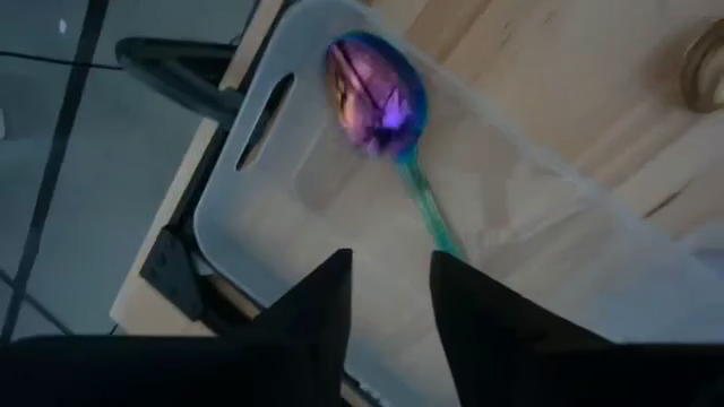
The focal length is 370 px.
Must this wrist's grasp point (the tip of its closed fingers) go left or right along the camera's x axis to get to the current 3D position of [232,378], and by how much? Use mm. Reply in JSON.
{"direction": "left", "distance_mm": 23}

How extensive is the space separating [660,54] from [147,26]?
134.2 centimetres

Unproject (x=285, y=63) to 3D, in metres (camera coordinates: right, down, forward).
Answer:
(-0.044, -0.080, 0.203)

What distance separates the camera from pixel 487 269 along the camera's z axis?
225mm

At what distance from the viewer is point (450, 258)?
0.098 metres

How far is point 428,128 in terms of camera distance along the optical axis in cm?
20.9

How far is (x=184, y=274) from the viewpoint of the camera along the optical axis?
0.274 metres

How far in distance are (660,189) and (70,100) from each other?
5.708ft

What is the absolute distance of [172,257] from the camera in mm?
273

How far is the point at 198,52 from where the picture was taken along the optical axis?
223mm

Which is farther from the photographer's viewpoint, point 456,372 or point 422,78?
point 422,78

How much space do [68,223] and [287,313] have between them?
6.500 ft

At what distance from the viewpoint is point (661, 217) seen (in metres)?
0.189

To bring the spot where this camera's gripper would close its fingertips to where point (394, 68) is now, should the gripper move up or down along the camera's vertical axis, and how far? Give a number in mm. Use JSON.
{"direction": "up", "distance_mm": 85}

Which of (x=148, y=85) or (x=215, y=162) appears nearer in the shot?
(x=148, y=85)

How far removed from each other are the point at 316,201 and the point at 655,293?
0.202m

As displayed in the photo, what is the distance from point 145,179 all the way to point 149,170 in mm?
48

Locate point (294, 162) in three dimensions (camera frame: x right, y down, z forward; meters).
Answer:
(-0.045, -0.029, 0.238)

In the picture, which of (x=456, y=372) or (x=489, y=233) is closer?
(x=456, y=372)

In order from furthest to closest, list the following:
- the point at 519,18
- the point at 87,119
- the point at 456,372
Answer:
the point at 87,119, the point at 519,18, the point at 456,372

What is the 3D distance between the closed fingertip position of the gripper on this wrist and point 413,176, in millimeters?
118

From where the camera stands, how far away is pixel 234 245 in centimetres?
27.0

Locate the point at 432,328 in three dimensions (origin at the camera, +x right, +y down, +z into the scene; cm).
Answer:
(4.7, 8.3, 25.1)

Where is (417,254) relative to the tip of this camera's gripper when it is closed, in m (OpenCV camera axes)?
(0.024, 0.012, 0.126)

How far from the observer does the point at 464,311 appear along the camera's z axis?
0.080m

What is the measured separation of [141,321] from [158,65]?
0.245 m

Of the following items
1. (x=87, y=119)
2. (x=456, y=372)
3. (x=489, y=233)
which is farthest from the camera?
(x=87, y=119)
